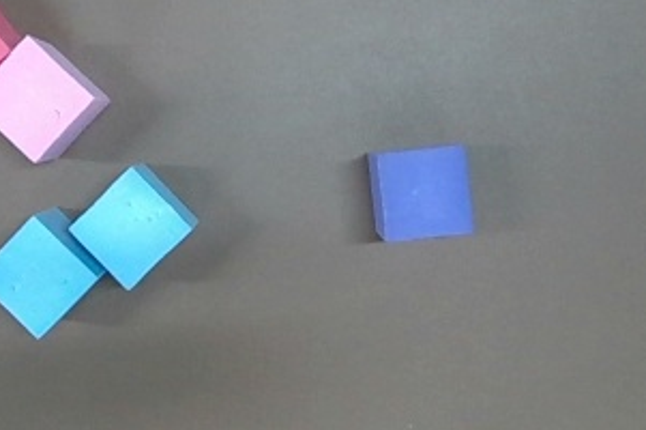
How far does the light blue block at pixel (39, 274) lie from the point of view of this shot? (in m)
0.558 metres, roughly.
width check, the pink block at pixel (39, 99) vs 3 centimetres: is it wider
yes
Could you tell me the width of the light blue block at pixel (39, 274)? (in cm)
About 6.5 centimetres, judging by the image.
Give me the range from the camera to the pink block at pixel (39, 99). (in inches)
21.8 inches or so.
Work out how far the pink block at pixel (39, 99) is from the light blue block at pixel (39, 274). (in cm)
Somewhere around 11.7 centimetres.
